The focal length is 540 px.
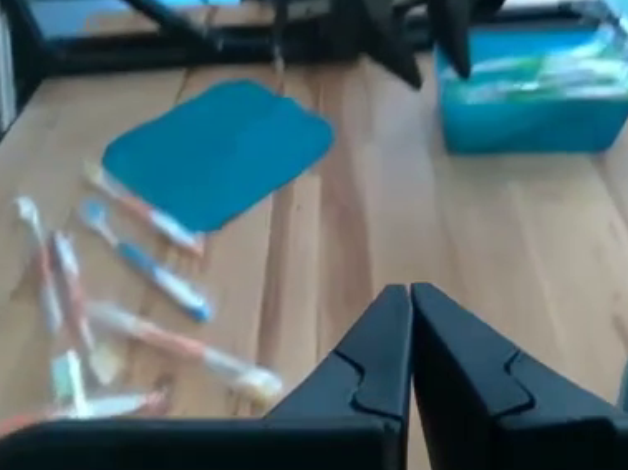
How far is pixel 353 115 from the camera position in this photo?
1.930 feet

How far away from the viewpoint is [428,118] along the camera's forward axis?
57.0 centimetres

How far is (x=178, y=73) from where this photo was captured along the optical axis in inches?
26.89

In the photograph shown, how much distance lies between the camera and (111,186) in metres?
0.54

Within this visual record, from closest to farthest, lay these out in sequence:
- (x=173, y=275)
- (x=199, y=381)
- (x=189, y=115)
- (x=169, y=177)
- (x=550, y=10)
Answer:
(x=199, y=381)
(x=173, y=275)
(x=169, y=177)
(x=189, y=115)
(x=550, y=10)

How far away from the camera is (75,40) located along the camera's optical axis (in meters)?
0.72

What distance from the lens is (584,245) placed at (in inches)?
17.01

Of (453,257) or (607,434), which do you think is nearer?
(607,434)

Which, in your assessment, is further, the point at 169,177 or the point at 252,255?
the point at 169,177

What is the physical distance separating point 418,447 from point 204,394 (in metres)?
0.15

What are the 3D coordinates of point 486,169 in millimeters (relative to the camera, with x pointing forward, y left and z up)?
(506, -168, 64)

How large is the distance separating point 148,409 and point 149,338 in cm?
5.8

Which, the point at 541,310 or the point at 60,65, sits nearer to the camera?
the point at 541,310

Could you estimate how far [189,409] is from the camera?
382 millimetres

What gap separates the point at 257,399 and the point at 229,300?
0.297 feet

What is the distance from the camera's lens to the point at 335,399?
2.45 inches

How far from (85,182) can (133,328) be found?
197mm

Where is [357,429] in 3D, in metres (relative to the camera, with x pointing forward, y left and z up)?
(0.035, -0.003, -0.013)

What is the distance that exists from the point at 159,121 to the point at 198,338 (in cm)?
29.5

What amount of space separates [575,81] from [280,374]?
364 mm

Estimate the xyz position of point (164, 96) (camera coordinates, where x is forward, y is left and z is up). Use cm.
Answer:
(65.0, 17.6, 16.5)

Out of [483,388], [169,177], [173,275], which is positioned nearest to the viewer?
[483,388]

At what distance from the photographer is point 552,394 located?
0.06m
